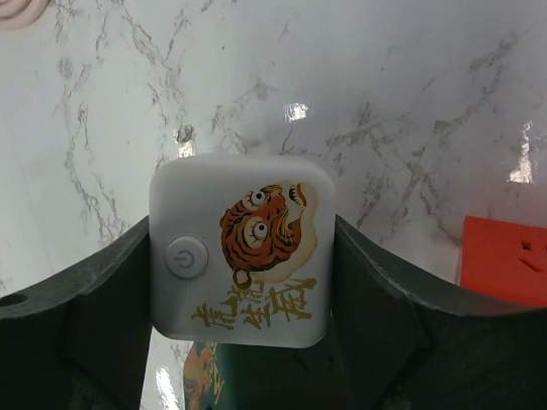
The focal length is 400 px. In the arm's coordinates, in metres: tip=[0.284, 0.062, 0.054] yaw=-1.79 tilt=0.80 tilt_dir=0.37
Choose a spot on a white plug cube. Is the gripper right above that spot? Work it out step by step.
White plug cube: at (242, 248)
Going straight down, the gripper lands at: (242, 223)
Gap right in the picture ≈ 0.016 m
Gap up in the picture ≈ 0.005 m, after correcting for the viewing angle (in raw pixels, the point is below the landing spot)
Picture right, in the arm's axes = (cos(yaw), sin(yaw)) = (cos(-1.79), sin(-1.79)) = (-0.217, -0.976)
Picture up, in the arm's axes = (-sin(yaw), cos(yaw)) = (0.976, -0.217)
Move = gap right × picture right + gap up × picture up = 0.016 × (-0.217, -0.976) + 0.005 × (0.976, -0.217) = (0.001, -0.017) m
Target = tip + move = (0.284, 0.062) + (0.001, -0.017) = (0.285, 0.045) m
Distance to move = √(0.001² + (-0.017)²) = 0.017 m
Lined up (within 0.02 m)? 0.017 < 0.02, so yes
